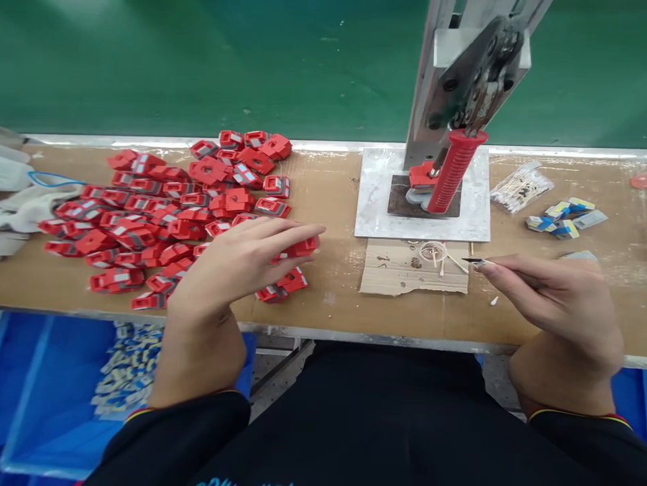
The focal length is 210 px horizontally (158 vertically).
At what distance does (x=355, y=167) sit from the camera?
1.162 ft

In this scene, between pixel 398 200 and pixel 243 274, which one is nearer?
pixel 243 274

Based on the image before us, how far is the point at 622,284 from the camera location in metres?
0.213

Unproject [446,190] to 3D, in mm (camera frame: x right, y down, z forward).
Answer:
(101, -58, 155)

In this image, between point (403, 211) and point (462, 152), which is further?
point (403, 211)

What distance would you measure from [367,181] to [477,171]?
0.171m

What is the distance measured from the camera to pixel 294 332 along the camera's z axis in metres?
0.339

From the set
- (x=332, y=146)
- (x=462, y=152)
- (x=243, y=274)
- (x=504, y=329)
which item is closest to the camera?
(x=462, y=152)

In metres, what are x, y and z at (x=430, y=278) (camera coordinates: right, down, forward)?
(0.158, 0.070, 0.284)

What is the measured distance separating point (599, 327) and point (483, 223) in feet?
0.652

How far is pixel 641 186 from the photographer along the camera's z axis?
0.220 metres

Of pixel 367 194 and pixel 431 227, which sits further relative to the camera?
pixel 367 194

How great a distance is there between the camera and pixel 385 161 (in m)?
0.327

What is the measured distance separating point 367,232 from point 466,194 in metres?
0.169

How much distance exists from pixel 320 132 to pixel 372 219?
0.244 m

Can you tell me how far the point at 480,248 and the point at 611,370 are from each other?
202 mm

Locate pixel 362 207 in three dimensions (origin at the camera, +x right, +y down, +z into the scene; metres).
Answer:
(0.062, -0.072, 0.323)

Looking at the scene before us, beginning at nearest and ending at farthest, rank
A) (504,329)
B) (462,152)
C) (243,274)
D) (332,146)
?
1. (462,152)
2. (243,274)
3. (504,329)
4. (332,146)

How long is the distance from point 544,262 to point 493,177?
0.827ft

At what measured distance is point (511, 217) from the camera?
0.879 feet

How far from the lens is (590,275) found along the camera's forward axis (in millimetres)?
104

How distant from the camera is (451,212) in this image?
0.253 meters

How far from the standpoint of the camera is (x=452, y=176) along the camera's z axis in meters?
0.142
